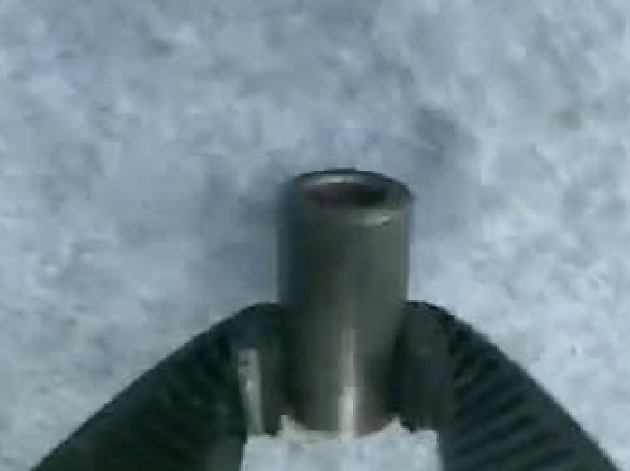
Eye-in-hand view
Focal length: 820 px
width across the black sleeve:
17 millimeters
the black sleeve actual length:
36 millimeters
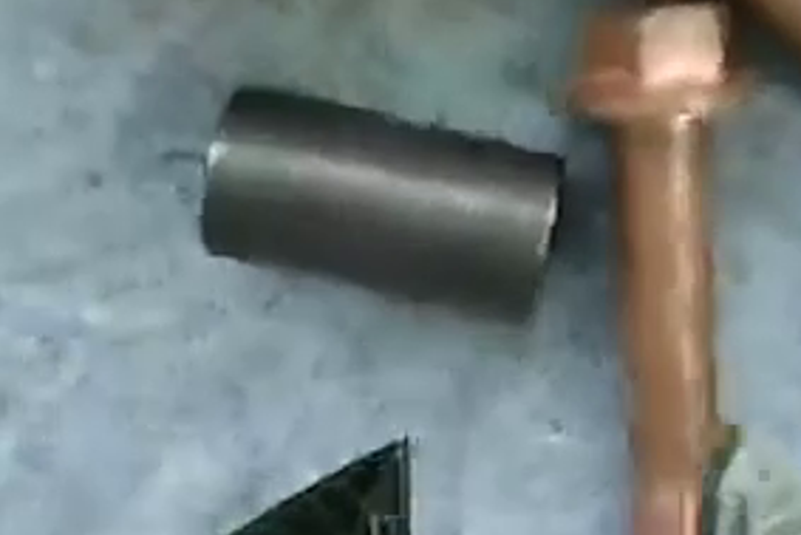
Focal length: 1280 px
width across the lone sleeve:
16 millimeters
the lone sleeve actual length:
33 millimeters
